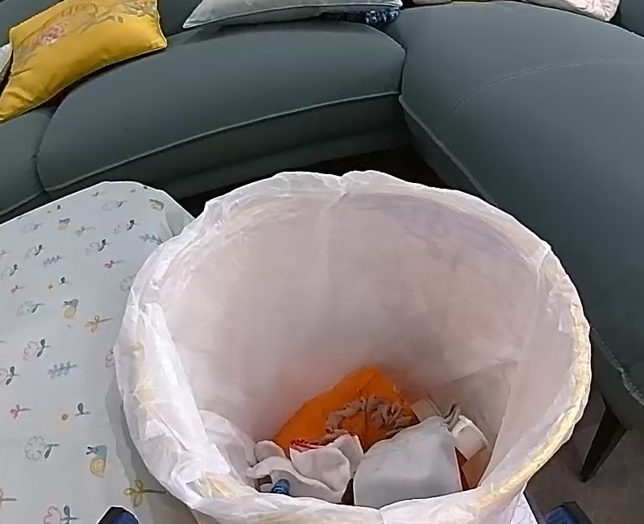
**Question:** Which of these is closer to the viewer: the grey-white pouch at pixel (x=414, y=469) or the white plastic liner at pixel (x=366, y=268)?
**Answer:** Closer: the grey-white pouch

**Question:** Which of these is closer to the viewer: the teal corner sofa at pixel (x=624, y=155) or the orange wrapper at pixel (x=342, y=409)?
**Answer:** Closer: the orange wrapper

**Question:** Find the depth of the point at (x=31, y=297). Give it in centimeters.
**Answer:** The depth is 35.1 centimeters.

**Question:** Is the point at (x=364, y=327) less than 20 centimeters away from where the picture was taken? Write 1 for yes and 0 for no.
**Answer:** 0

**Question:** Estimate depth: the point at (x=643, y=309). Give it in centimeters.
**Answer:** The camera is 38.5 centimeters from the point at (x=643, y=309).

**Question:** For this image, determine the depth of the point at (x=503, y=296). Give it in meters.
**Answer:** It's roughly 0.317 meters from the lens.

